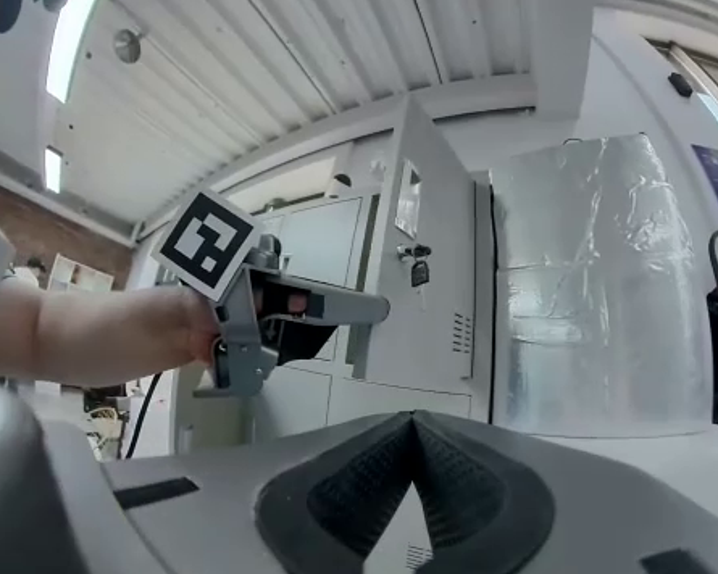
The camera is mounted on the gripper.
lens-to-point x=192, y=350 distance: 19.8 cm
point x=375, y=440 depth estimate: 7.7 cm
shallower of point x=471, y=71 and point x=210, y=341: point x=210, y=341
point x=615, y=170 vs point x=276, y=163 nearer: point x=615, y=170
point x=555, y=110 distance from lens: 80.8 cm
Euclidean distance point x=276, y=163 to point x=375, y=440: 209.9 cm
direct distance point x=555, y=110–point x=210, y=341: 155.0 cm
